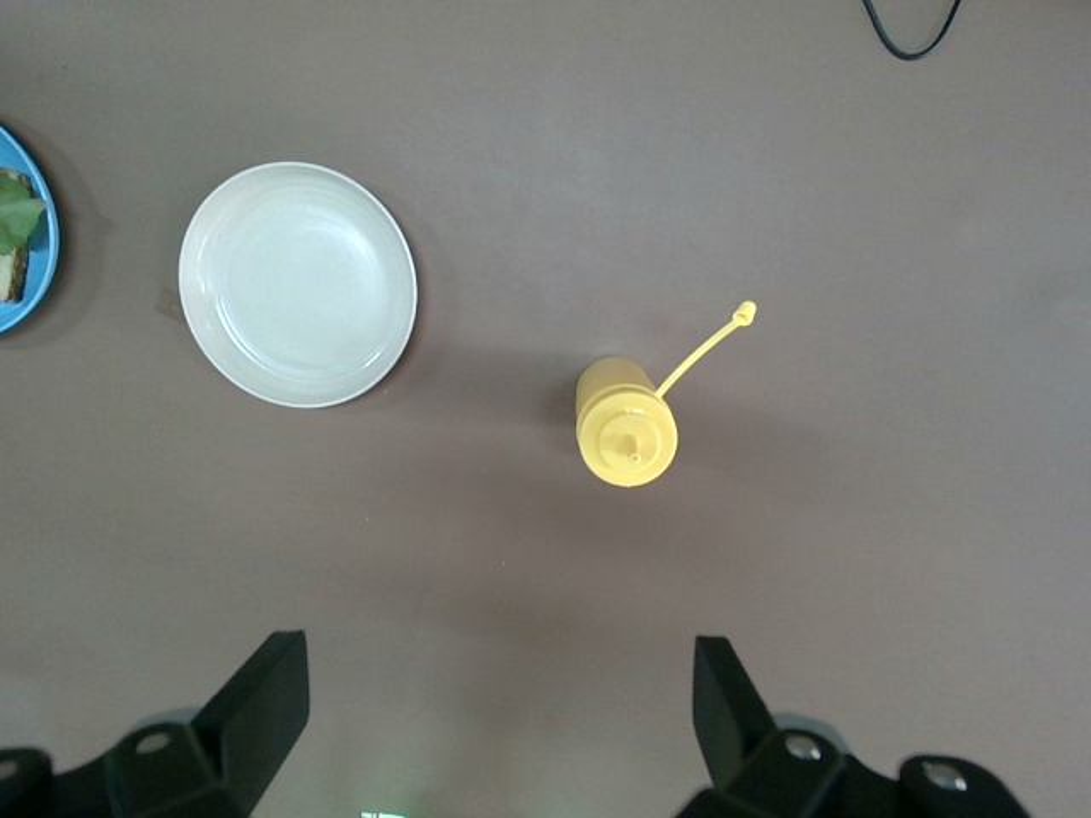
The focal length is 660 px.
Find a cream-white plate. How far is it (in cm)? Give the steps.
Pixel: (297, 276)
Opposite edges: (298, 162), (298, 406)
Size in pixels = 406 − 162 = 244 px
Actual size ≈ 20.0 cm
Distance = focal length × actual size ÷ size in pixels = 660 × 20.0 ÷ 244 = 54.1 cm
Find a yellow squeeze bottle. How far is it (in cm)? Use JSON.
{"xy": [626, 430], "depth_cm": 40.8}
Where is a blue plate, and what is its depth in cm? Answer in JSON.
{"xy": [43, 247], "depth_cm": 55.3}
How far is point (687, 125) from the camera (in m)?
0.525
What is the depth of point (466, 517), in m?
0.603
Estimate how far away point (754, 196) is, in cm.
53.5
